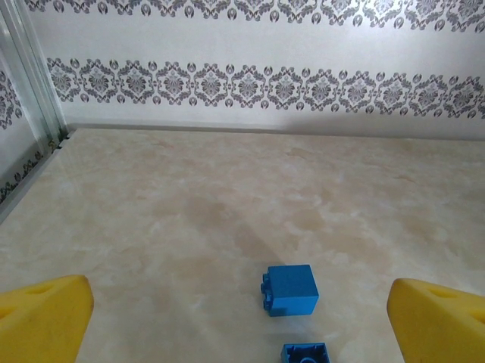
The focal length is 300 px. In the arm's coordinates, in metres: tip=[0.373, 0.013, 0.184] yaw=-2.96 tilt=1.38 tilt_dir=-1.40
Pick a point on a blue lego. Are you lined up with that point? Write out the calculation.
Blue lego: at (289, 286)
Spot straight below the gripper: below the image
Gap right in the image ≈ 0.051 m
Gap up in the image ≈ 0.094 m
Image right, in the arm's axes = (cos(yaw), sin(yaw)) = (cos(-2.96), sin(-2.96)) = (-0.984, -0.181)
Image up, in the arm's axes = (-sin(yaw), cos(yaw)) = (0.181, -0.984)
Move = gap right × image right + gap up × image up = 0.051 × (-0.984, -0.181) + 0.094 × (0.181, -0.984) = (-0.033, -0.102) m
New position = tip + move = (0.373, 0.013) + (-0.033, -0.102) = (0.340, -0.089) m
Length of the move = √((-0.033)² + (-0.102)²) = 0.107 m
Lined up (within 0.02 m)? 0.107 ≥ 0.02, so no
